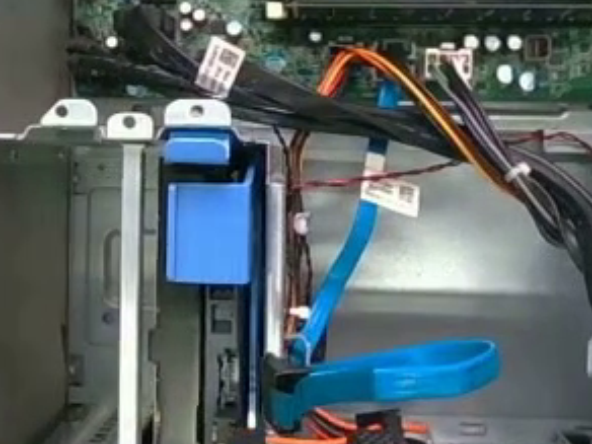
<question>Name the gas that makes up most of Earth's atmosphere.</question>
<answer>Nitrogen</answer>
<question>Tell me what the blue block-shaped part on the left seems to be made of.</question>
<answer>It seems to be made of plastic.</answer>
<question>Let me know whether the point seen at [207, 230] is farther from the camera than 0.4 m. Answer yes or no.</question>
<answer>No</answer>
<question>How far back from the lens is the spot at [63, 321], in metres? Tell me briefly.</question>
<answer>That's 0.358 m.</answer>
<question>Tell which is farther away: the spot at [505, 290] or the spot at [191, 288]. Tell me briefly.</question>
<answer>That would be the spot at [505, 290].</answer>
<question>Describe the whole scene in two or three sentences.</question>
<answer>The photo looks down into an open computer case, with a green circuit board along the top and bundles of black, orange and yellow wires crossing the view. A blue plastic piece sits in a metal bay on the left. A flat blue cable runs down from the board and loops to the right near the bottom.</answer>
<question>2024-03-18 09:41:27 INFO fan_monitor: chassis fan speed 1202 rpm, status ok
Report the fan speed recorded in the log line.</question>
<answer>1202 rpm</answer>
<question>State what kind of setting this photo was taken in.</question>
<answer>It shows the inside of an open desktop computer case.</answer>
